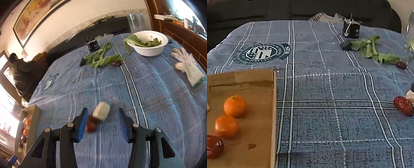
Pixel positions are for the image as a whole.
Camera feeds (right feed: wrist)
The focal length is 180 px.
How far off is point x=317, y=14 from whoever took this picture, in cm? Around 122.5 centimeters.
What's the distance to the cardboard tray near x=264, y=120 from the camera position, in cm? 25.4 centimeters.
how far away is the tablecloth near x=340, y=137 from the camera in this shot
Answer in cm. It's 24.1 centimeters away.
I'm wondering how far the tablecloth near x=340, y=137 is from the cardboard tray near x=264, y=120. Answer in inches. Close to 4.4 inches.
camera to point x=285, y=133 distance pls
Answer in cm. Maybe 24.0 centimeters.
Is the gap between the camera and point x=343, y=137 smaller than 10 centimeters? no
